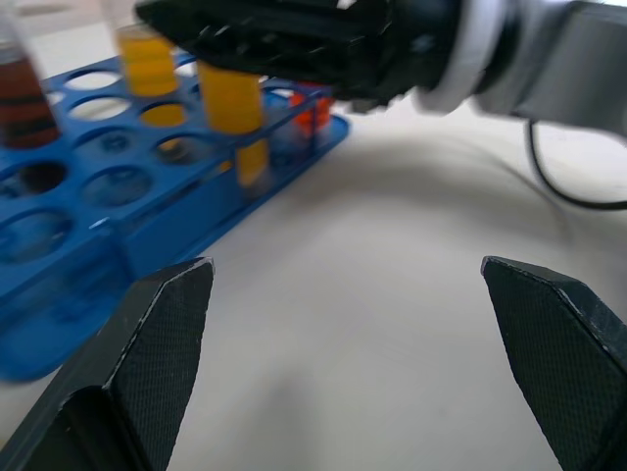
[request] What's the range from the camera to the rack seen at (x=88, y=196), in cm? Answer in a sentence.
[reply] Looking through the camera, the rack seen at (x=88, y=196) is about 15.9 cm away.
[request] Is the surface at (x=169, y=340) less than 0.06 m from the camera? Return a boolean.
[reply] False
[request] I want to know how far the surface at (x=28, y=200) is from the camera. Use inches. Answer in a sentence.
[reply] Along the camera's viewing axis, the surface at (x=28, y=200) is 5.7 in out.
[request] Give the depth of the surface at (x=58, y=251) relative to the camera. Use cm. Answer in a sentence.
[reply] The camera sees the surface at (x=58, y=251) at a depth of 12.7 cm.
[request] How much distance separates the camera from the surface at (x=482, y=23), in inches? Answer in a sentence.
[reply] The surface at (x=482, y=23) lies at roughly 5.2 in from the camera.
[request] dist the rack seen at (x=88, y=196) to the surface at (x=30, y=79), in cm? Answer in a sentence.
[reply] A straight line from the rack seen at (x=88, y=196) to the surface at (x=30, y=79) would be 5.6 cm long.
